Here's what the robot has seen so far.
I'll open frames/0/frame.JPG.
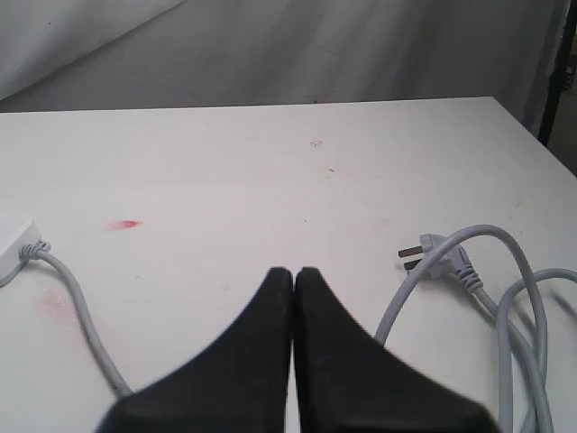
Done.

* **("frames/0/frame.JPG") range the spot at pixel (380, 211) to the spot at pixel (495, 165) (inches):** 6.5
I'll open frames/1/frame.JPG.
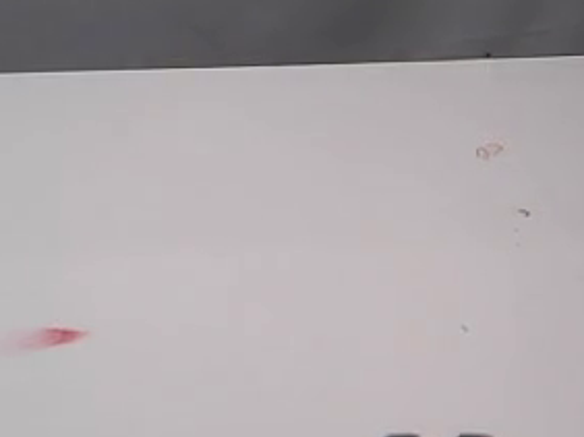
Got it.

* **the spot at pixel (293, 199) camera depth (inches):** 20.9
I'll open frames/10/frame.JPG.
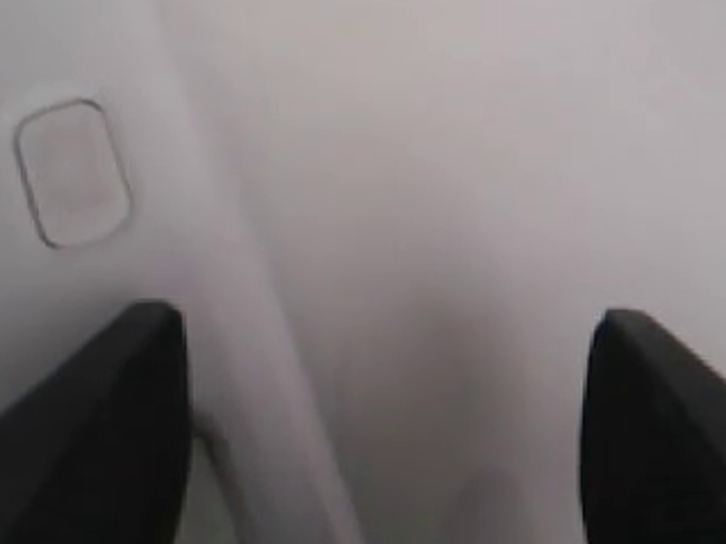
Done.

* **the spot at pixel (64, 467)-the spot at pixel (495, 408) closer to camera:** spot at pixel (64, 467)
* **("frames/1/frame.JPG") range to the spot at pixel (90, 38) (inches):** 39.2
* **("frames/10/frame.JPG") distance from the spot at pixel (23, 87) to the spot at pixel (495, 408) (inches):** 2.7
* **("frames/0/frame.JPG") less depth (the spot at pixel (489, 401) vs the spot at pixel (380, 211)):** spot at pixel (489, 401)
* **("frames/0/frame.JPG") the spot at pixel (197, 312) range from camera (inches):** 13.4
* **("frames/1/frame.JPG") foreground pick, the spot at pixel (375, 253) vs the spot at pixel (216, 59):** spot at pixel (375, 253)
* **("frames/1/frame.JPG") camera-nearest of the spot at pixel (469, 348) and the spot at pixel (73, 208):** spot at pixel (469, 348)
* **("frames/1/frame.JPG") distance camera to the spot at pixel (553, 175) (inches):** 20.8
